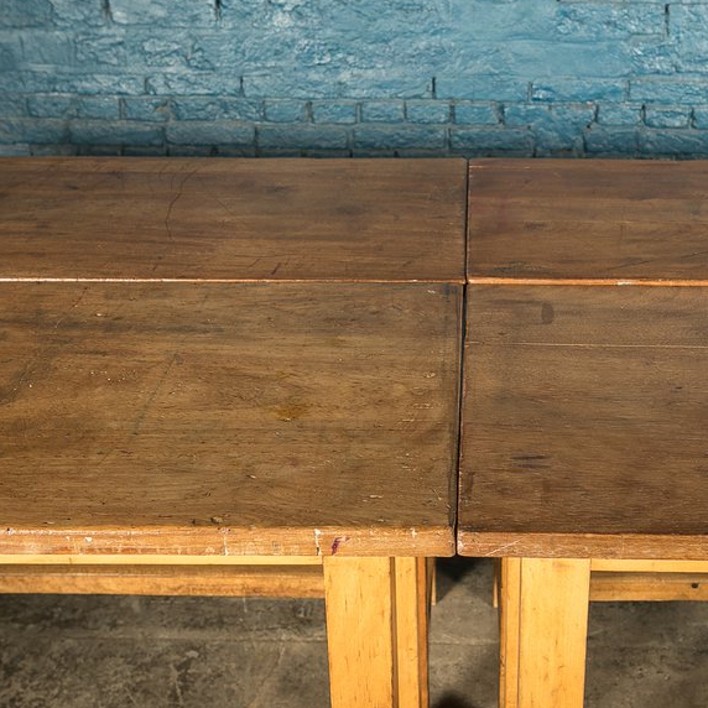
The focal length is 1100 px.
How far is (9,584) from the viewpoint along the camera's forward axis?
2054mm

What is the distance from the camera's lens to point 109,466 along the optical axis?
3.76 ft

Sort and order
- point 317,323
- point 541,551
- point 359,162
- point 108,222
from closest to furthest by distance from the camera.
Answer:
point 541,551
point 317,323
point 108,222
point 359,162

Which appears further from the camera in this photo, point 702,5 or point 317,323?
point 702,5

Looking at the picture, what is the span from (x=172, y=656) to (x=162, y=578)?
0.95 ft

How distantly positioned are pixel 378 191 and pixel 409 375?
0.80 meters

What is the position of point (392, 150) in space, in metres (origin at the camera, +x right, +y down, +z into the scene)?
(0.11, -0.55, 2.98)

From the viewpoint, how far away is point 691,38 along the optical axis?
9.09ft

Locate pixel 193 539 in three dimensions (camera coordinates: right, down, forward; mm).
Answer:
(-145, 168, 1037)

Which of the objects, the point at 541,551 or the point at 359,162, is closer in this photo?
the point at 541,551

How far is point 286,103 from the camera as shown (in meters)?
2.96

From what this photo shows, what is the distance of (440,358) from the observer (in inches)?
53.0

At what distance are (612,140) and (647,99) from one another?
14 centimetres

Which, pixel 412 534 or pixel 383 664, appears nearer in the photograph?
pixel 412 534

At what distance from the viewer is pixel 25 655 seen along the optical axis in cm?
220

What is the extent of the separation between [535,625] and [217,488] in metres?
0.38

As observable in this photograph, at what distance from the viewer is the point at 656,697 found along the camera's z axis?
1995mm

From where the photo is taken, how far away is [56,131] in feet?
10.0

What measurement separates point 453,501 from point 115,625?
140 centimetres

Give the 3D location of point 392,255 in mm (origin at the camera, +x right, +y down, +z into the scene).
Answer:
(61, -153, 1706)

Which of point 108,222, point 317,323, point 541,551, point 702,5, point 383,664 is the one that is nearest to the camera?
point 541,551

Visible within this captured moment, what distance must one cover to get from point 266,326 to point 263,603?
40.9 inches

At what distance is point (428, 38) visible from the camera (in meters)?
2.85
